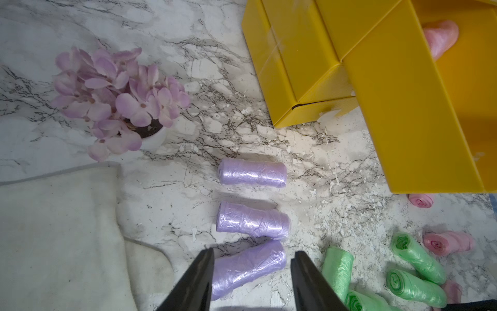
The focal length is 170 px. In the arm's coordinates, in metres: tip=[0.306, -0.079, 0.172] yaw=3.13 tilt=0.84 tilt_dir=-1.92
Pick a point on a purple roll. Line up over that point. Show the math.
Purple roll: at (237, 269)
Where the gripper would land: (211, 234)
Error right in the image ≈ 0.029 m
Error up in the image ≈ -0.036 m
Image right, in the arm's axes = (cos(yaw), sin(yaw)) = (cos(3.13), sin(3.13)) = (-1.000, 0.012)
Image up, in the arm's axes = (-sin(yaw), cos(yaw)) = (-0.012, -1.000)
Move = error right × image right + error up × image up = 0.029 × (-1.000, 0.012) + (-0.036) × (-0.012, -1.000) = (-0.029, 0.036) m
Goal = tip + move = (0.306, -0.079) + (-0.029, 0.036) = (0.277, -0.043) m
Distance to move = √((-0.029)² + 0.036²) = 0.046 m
Lined up before the move (within 0.02 m)? 0.046 ≥ 0.02, so no
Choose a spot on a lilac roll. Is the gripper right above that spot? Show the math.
Lilac roll: at (239, 171)
Where the gripper would land: (211, 234)
Error right in the image ≈ 0.028 m
Error up in the image ≈ 0.077 m
Image right, in the arm's axes = (cos(yaw), sin(yaw)) = (cos(3.13), sin(3.13)) = (-1.000, 0.012)
Image up, in the arm's axes = (-sin(yaw), cos(yaw)) = (-0.012, -1.000)
Move = error right × image right + error up × image up = 0.028 × (-1.000, 0.012) + 0.077 × (-0.012, -1.000) = (-0.029, -0.077) m
Goal = tip + move = (0.306, -0.079) + (-0.029, -0.077) = (0.277, -0.156) m
Distance to move = √((-0.029)² + (-0.077)²) = 0.082 m
Lined up (within 0.02 m)? 0.082 ≥ 0.02, so no
